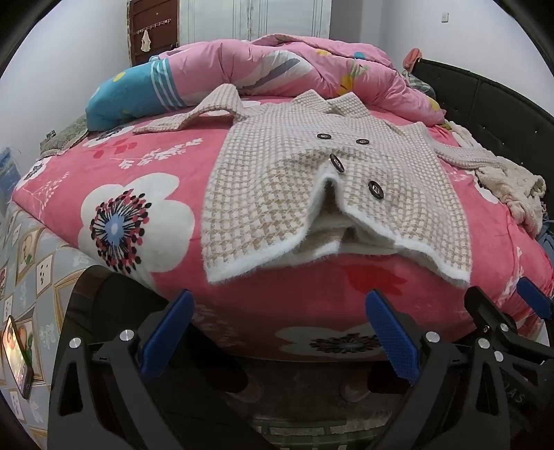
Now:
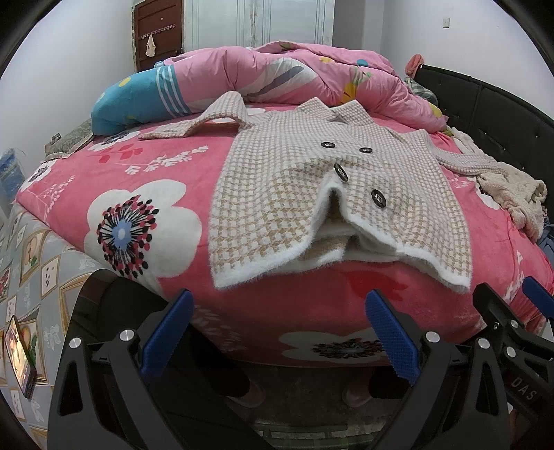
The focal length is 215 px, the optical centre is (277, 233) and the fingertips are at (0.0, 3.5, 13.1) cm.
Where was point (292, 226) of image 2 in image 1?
[287, 218]
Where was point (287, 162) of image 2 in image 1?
[282, 154]
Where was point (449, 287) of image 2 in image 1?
[449, 281]
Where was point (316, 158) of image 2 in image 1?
[311, 149]
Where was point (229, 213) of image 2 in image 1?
[222, 206]
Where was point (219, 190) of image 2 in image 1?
[213, 182]
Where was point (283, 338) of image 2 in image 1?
[280, 333]
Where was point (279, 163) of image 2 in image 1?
[274, 154]
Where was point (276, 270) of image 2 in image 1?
[271, 263]
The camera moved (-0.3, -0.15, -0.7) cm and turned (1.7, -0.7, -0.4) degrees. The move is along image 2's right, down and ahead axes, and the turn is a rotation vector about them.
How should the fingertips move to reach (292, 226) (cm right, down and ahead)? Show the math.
Same point in image 1: (287, 218)
Lens distortion: small
Corrected for the turn = (287, 218) rotated by (-1.7, 0.7, 0.4) degrees = (290, 224)
Shift in x = 290 - 292 = -2 px, too small to triangulate
Depth: about 23.2 cm
Right of the camera = (x - centre x) * depth / focal length = (292 - 277) * 23.2 / 215 = 1.6 cm
Down from the camera = (y - centre y) * depth / focal length = (226 - 233) * 23.2 / 215 = -0.8 cm
Offset = (right, down, depth) - fingertips = (1.6, -0.8, 23.2) - (0.0, 3.5, 13.1) = (1.6, -4.3, 10.1) cm
Between the fingers? no
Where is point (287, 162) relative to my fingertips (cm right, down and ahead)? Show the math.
Same point in image 1: (282, 154)
Lens distortion: small
Corrected for the turn = (282, 154) rotated by (-1.7, 0.7, 0.4) degrees = (285, 161)
Shift in x = 285 - 287 = -2 px, too small to triangulate
Depth: about 30.8 cm
Right of the camera: about 1.5 cm
Down from the camera: about -10.5 cm
Offset = (right, down, depth) - fingertips = (1.5, -10.5, 30.8) - (0.0, 3.5, 13.1) = (1.5, -14.0, 17.7) cm
Between the fingers? no
